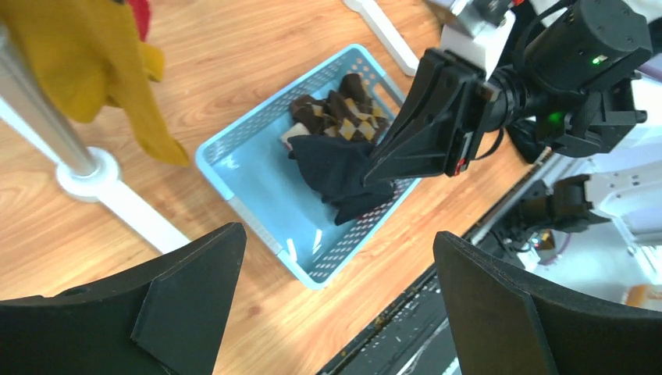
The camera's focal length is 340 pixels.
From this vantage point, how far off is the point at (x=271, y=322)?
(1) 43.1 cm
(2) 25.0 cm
1
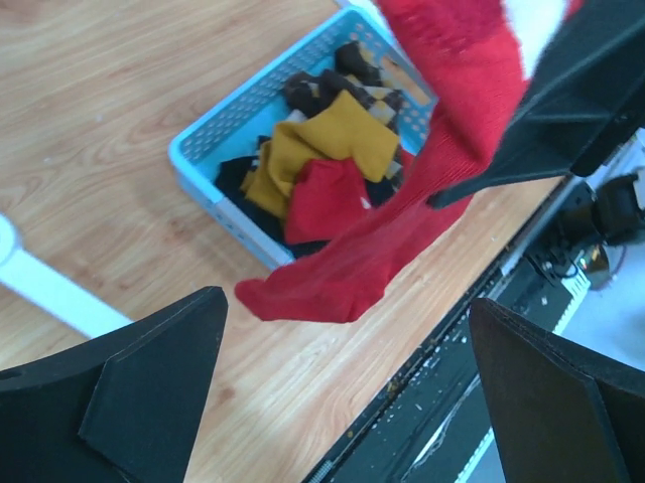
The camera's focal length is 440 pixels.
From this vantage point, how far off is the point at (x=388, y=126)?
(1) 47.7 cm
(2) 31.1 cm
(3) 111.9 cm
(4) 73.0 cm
1
